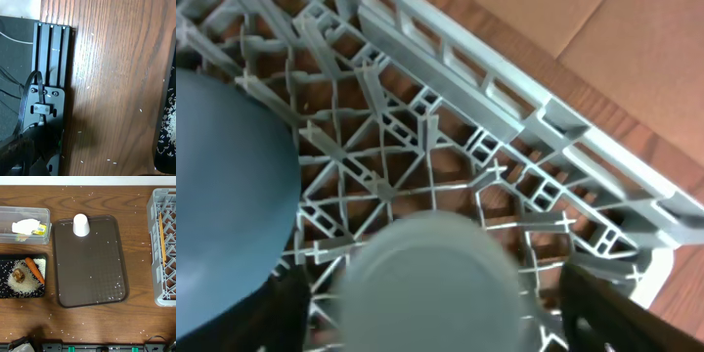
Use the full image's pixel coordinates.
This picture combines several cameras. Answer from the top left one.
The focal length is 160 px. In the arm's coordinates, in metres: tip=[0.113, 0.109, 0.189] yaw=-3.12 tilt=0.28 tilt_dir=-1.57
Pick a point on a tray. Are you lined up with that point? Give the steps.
Tray: pixel (173, 74)
Going straight down, the gripper lands at: (107, 87)
Gap right in the picture ≈ 0.118 m
Gap up in the picture ≈ 0.026 m
Picture right, in the arm's axes = (cos(yaw), sin(yaw)) = (cos(-3.12), sin(-3.12)) = (-1.000, -0.022)
Picture up, in the arm's axes = (-sin(yaw), cos(yaw)) = (0.022, -1.000)
Move = gap right * picture right + gap up * picture up = 0.118 * (-1.000, -0.022) + 0.026 * (0.022, -1.000) = (-0.117, -0.029) m
New position = tip + move = (0.113, 0.109) + (-0.117, -0.029) = (-0.004, 0.080) m
Distance to move = sqrt((-0.117)^2 + (-0.029)^2) = 0.121 m
Lined up (within 0.02 m)? 0.121 >= 0.02, so no
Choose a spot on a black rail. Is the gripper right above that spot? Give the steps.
Black rail: pixel (48, 74)
Going straight down, the gripper lands at: (107, 87)
Gap right in the picture ≈ -0.099 m
Gap up in the picture ≈ 0.025 m
Picture right, in the arm's axes = (cos(yaw), sin(yaw)) = (cos(-3.12), sin(-3.12)) = (-1.000, -0.022)
Picture up, in the arm's axes = (-sin(yaw), cos(yaw)) = (0.022, -1.000)
Move = gap right * picture right + gap up * picture up = -0.099 * (-1.000, -0.022) + 0.025 * (0.022, -1.000) = (0.100, -0.023) m
New position = tip + move = (0.113, 0.109) + (0.100, -0.023) = (0.213, 0.086) m
Distance to move = sqrt(0.100^2 + (-0.023)^2) = 0.103 m
Lined up (within 0.02 m)? 0.103 >= 0.02, so no
